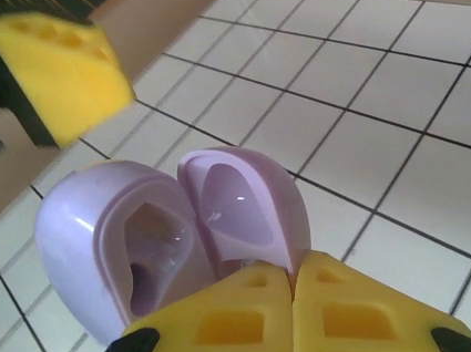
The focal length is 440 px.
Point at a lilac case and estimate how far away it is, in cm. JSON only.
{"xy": [132, 238], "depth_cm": 7.7}
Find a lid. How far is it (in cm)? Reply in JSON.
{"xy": [247, 202], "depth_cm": 8.1}
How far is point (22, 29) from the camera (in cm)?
15.6
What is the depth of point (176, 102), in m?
0.66
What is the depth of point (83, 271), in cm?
7.2
